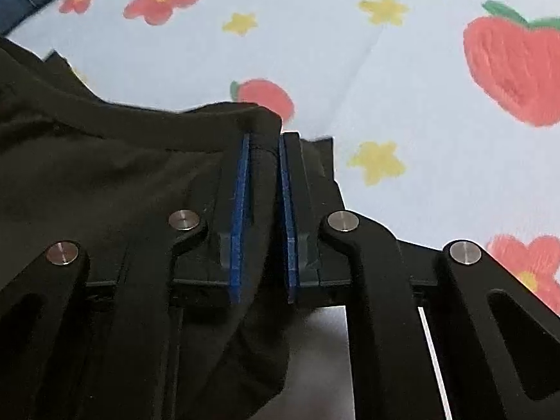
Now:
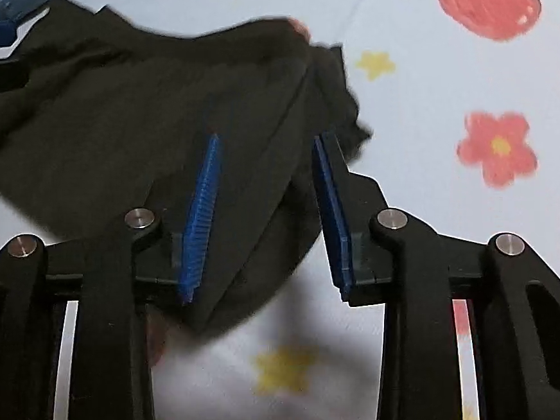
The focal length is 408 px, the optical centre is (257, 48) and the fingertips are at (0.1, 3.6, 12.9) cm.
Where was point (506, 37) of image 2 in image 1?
[550, 121]
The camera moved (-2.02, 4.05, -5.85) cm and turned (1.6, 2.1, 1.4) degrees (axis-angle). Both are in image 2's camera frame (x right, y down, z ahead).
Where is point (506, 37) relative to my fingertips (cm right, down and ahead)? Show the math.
Match in image 1: (550, 121)
Lens distortion: too large to triangulate
Estimated depth ≈ 21.5 cm
Right of the camera ≈ 15.2 cm
Down from the camera ≈ -0.7 cm
Offset = (right, down, depth) − fingertips = (15.2, -0.7, 21.5) − (0.1, 3.6, 12.9) = (15.1, -4.3, 8.6) cm
Between the fingers? no
